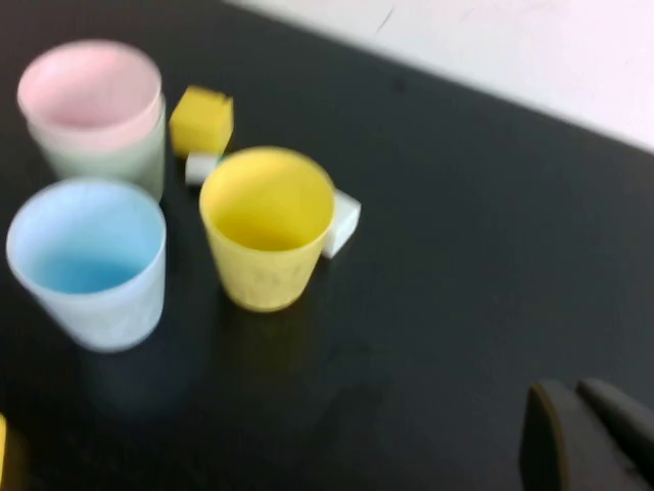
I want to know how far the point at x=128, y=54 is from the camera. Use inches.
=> I'd estimate 15.6 in.
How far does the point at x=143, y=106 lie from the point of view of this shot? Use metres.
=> That's 0.404 m.
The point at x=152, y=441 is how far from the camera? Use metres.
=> The point at x=152, y=441 sits about 0.352 m away.
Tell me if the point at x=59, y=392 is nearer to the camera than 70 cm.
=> Yes
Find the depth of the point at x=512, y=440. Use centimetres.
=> Maybe 37.4 cm.
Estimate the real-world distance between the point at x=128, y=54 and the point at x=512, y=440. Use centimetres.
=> About 33.8 cm apart.
